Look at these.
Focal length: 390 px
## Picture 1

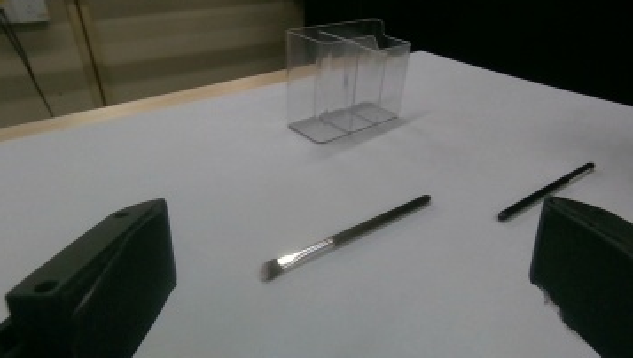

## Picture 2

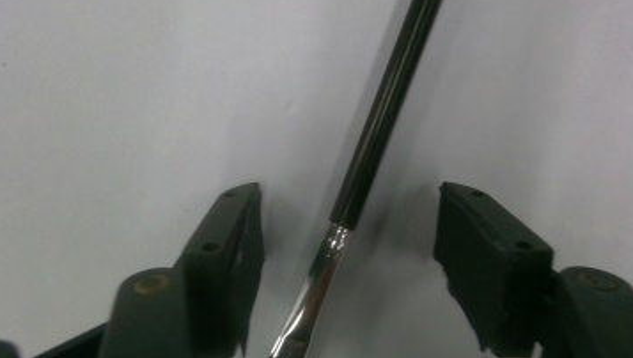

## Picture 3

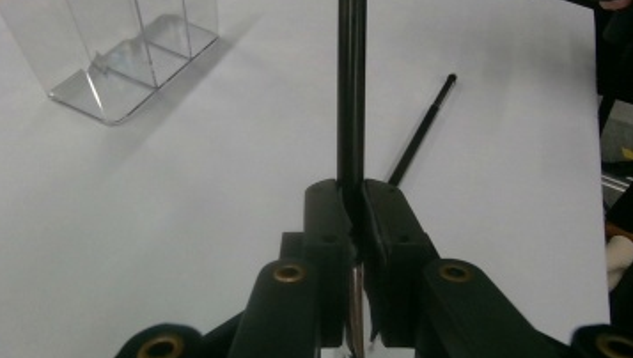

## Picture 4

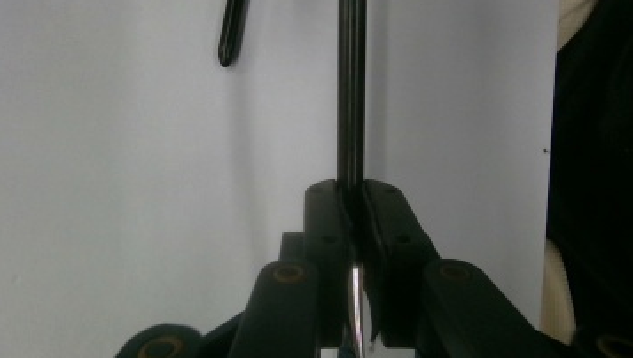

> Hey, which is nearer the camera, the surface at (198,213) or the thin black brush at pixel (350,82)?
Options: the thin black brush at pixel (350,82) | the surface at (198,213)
the thin black brush at pixel (350,82)
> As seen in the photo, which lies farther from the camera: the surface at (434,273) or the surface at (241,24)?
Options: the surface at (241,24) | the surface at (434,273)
the surface at (241,24)
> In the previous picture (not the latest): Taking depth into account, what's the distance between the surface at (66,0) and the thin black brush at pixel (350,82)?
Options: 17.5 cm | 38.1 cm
17.5 cm
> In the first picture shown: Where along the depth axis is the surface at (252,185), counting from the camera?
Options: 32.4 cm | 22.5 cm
32.4 cm
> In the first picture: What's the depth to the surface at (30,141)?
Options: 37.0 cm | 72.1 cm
37.0 cm
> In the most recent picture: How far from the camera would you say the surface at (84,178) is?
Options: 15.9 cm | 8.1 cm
15.9 cm
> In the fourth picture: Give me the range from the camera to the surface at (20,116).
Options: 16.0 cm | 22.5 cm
16.0 cm
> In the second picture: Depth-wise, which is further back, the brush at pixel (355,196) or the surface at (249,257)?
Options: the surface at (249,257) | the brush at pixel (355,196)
the brush at pixel (355,196)
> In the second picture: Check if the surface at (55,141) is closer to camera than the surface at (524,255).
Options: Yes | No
No
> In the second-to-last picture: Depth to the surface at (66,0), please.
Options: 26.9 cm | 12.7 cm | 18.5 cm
18.5 cm
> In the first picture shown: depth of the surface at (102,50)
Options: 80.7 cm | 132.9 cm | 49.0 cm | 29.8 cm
132.9 cm
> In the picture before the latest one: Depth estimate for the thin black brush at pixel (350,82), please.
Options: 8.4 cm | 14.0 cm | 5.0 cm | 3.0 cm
8.4 cm
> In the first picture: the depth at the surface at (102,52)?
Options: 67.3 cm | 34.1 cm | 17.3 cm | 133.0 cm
133.0 cm
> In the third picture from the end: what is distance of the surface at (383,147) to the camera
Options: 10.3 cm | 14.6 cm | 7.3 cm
10.3 cm
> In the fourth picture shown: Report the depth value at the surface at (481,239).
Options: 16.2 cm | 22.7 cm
16.2 cm
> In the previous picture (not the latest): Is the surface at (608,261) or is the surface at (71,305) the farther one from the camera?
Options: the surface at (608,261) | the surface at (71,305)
the surface at (608,261)
